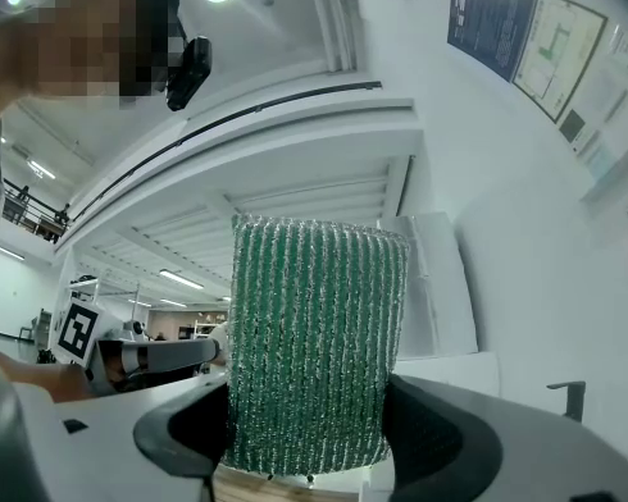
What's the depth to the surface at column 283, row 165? roughly 1475 millimeters
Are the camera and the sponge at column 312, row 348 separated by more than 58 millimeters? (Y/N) Y
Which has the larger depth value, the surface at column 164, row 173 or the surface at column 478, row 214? the surface at column 164, row 173
